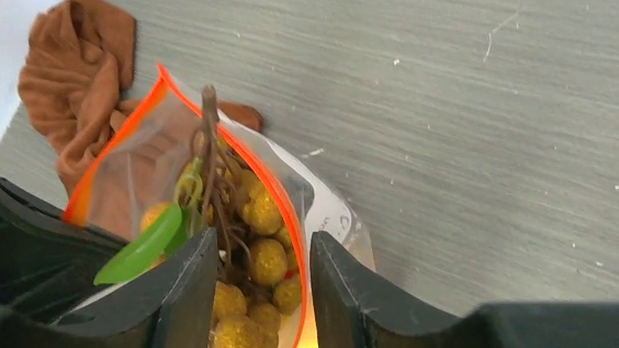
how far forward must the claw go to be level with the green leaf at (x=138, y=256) approx. 1.4 cm
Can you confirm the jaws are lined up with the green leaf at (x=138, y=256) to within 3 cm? no
